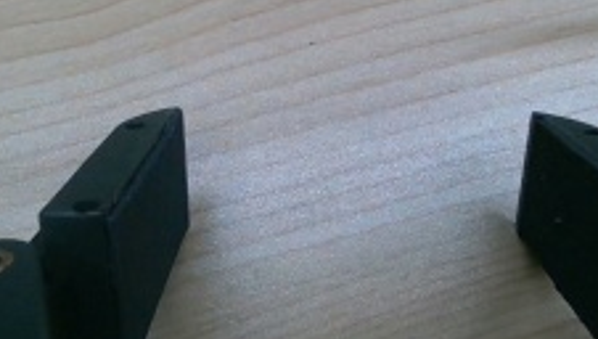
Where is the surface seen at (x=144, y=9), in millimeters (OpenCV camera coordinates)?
(-36, -37, 130)

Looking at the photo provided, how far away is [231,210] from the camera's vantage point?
0.11 metres

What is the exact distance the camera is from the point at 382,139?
11.7cm

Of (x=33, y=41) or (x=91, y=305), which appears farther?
(x=33, y=41)

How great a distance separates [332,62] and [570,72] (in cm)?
5.2

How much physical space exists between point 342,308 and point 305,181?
0.03 metres

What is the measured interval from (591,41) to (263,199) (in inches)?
3.27

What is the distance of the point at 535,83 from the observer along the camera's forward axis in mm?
123

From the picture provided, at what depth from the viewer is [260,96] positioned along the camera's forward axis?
4.75 inches

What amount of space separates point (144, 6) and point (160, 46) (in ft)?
0.04

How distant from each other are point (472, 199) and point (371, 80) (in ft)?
0.11

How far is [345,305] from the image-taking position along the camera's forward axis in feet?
0.34

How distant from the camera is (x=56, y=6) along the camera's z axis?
0.426 ft

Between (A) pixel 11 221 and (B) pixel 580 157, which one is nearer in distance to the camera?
(B) pixel 580 157

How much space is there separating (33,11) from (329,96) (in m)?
0.07

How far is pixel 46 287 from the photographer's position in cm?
6.3

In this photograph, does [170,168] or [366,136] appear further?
[366,136]

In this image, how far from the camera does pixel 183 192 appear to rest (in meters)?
0.10

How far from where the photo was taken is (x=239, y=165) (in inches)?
4.50

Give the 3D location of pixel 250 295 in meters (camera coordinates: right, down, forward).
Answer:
(-0.009, 0.022, 0.104)

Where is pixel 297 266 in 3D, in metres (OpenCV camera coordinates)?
(0.000, 0.017, 0.106)
